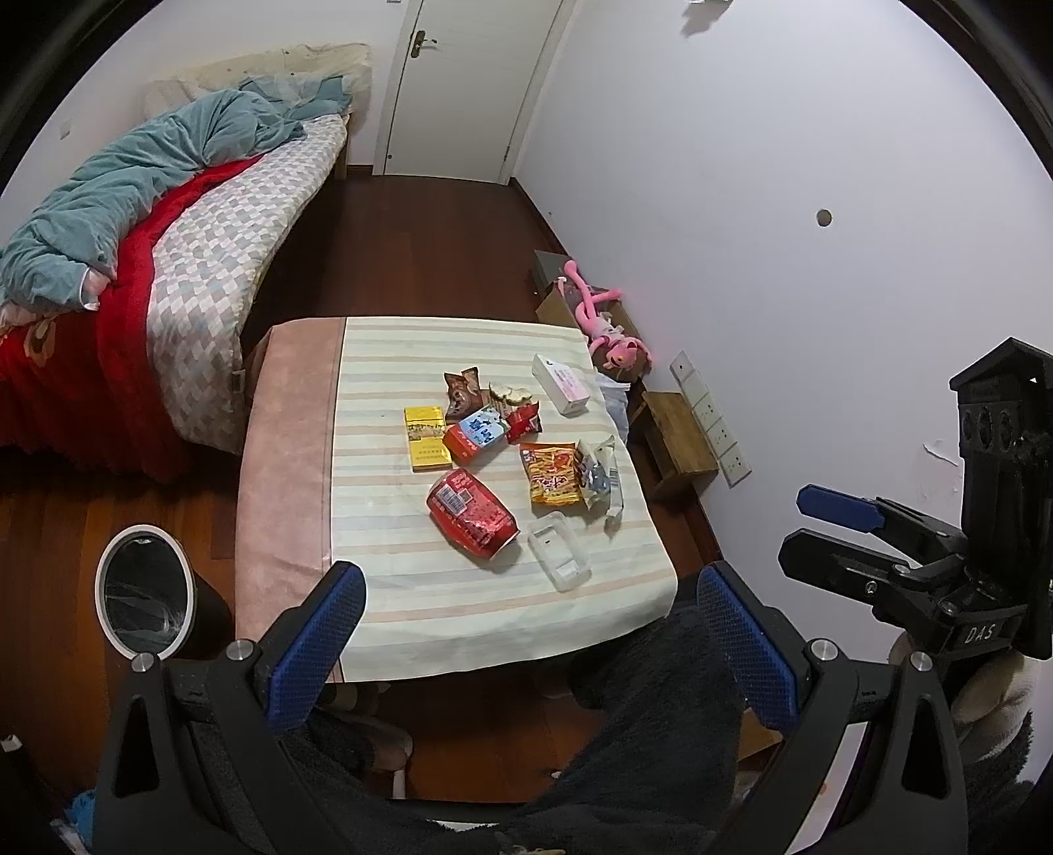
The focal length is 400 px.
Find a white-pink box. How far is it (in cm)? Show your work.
Location: (561, 383)
Opposite edges: (543, 356), (582, 413)
Size in the image = sqrt((582 - 543)**2 + (413 - 356)**2) = 69 px
Real size ~ 11.8 cm
Depth = focal length * real size / size in the image = 400 * 11.8 / 69 = 68.4 cm
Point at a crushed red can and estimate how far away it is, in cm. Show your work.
Location: (471, 513)
Opposite edges: (438, 482), (500, 549)
Size in the image = sqrt((500 - 438)**2 + (549 - 482)**2) = 91 px
Real size ~ 10.8 cm
Depth = focal length * real size / size in the image = 400 * 10.8 / 91 = 47.5 cm
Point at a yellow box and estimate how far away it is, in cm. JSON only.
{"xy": [425, 438], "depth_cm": 54.8}
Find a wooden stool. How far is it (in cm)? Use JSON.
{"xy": [678, 435], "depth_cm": 108.5}
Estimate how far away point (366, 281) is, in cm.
140.0
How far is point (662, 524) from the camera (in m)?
1.158
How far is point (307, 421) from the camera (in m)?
0.517
